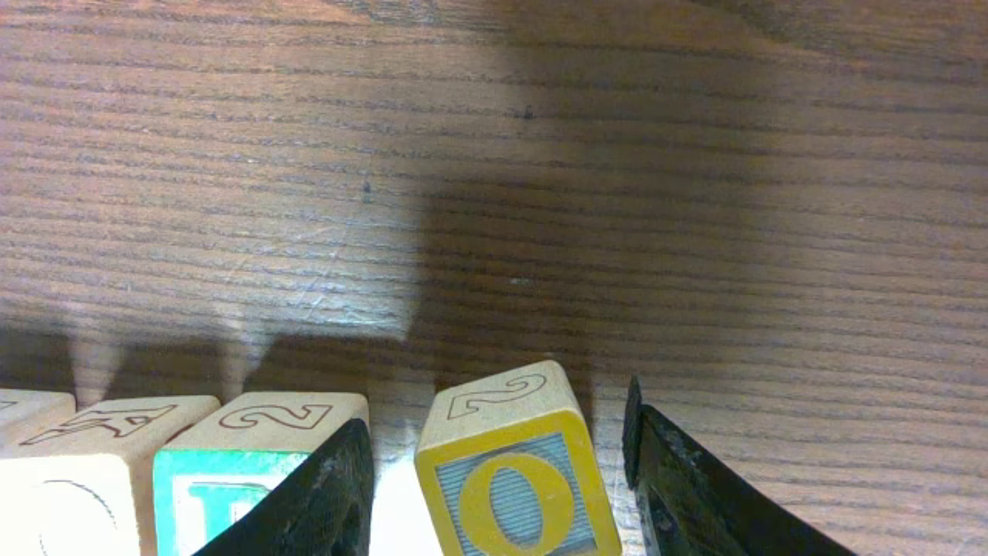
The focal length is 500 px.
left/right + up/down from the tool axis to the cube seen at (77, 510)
0.072 m to the left; 0.002 m down

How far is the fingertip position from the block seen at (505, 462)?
Roughly 0.011 m

